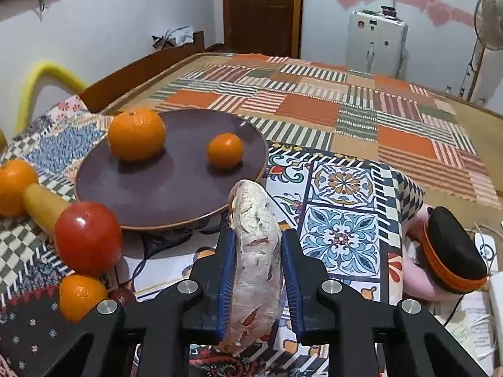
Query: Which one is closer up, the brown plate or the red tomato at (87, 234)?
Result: The red tomato is nearer the lens.
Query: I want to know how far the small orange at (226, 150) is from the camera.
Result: Depth: 23.5 cm.
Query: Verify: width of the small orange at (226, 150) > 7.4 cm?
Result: No
